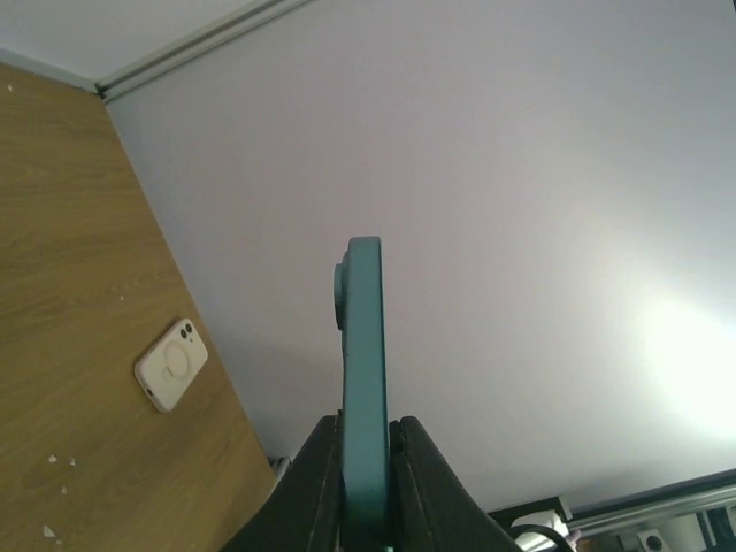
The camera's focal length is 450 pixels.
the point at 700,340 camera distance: 73.6 centimetres
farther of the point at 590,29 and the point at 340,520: the point at 590,29
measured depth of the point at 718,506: 74.7 centimetres
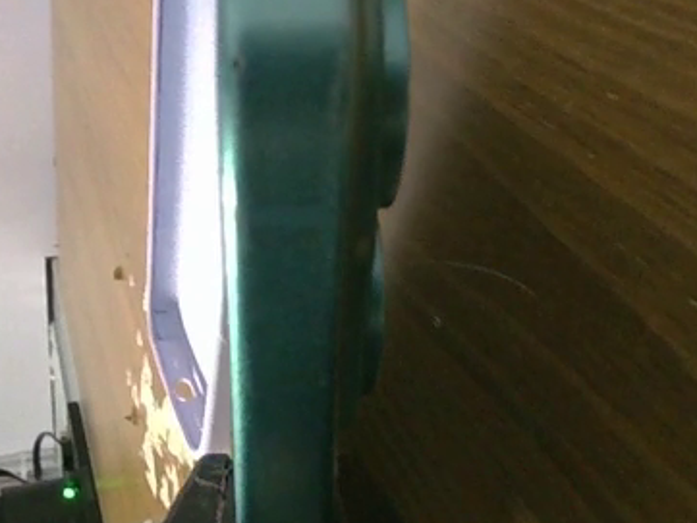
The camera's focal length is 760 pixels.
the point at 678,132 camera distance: 7.0 centimetres
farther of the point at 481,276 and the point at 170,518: the point at 481,276
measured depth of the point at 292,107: 4.8 centimetres
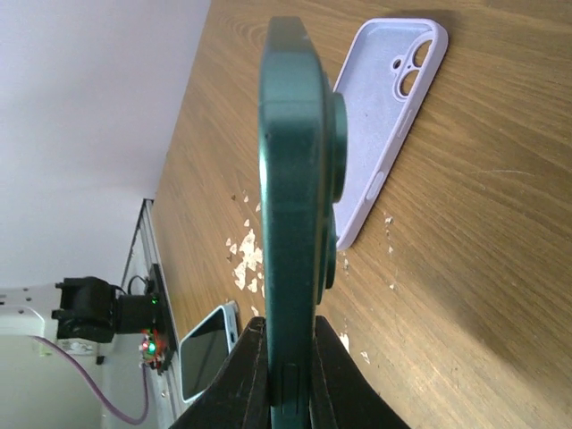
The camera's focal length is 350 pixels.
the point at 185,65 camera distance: 68.0 centimetres
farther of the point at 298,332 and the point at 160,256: the point at 160,256
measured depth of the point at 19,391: 96.9 centimetres
